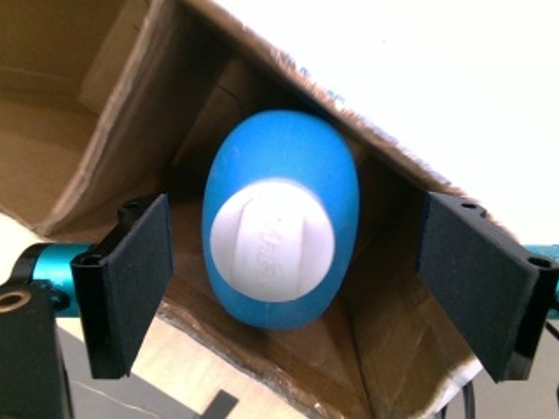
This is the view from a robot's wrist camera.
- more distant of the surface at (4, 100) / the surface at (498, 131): The surface at (498, 131).
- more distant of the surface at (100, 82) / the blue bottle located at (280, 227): The surface at (100, 82).
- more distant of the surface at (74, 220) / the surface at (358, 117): The surface at (74, 220).
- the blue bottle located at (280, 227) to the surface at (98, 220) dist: 10.1 centimeters.
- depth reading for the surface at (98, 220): 15.9 centimeters.
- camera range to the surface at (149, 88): 13.9 centimeters.
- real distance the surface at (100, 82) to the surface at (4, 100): 8.9 centimeters.
